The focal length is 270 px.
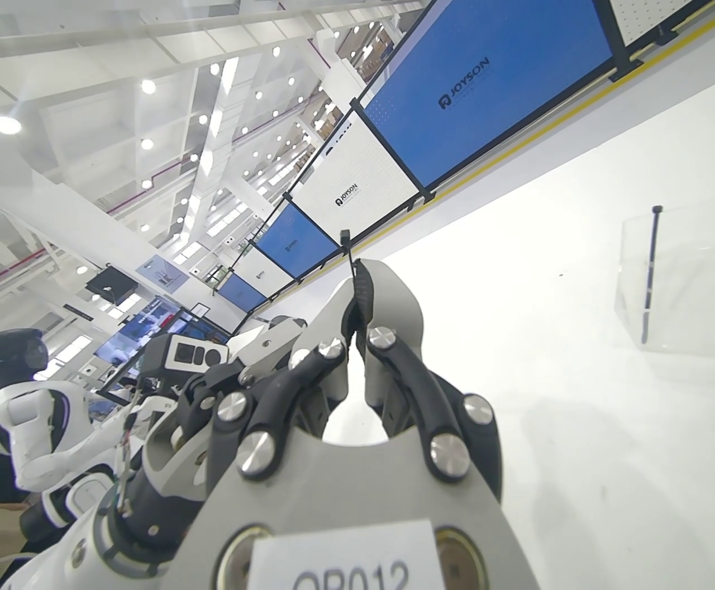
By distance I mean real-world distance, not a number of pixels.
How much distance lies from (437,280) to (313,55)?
797.7cm

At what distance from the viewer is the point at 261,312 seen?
14.831 ft

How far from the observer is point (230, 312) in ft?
16.351

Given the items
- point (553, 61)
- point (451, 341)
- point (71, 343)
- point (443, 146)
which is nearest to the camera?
point (451, 341)

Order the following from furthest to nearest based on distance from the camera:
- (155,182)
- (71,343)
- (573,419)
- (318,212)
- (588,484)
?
(155,182) → (71,343) → (318,212) → (573,419) → (588,484)

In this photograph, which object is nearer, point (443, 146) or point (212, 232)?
point (443, 146)

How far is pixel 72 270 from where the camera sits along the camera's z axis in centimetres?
521.7

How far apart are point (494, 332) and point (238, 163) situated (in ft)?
24.239

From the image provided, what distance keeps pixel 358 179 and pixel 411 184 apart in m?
0.529

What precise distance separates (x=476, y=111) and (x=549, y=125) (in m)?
0.497

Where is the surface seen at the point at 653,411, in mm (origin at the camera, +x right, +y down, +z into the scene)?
(175, 78, 150)

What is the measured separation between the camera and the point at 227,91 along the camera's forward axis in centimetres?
536.4

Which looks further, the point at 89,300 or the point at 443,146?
the point at 89,300

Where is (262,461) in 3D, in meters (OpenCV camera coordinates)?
(-0.024, 0.045, 0.062)

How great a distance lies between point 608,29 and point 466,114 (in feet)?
2.560

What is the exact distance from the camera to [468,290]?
1.093ft

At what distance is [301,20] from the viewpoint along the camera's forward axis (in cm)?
581.2

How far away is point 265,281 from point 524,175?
12.675 feet

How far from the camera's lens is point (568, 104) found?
1.657 metres

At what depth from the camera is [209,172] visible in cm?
602.6

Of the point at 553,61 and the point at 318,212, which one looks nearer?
the point at 553,61

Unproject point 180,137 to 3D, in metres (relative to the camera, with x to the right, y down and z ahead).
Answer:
(-4.085, -3.253, 5.621)

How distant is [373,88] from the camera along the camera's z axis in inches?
77.50
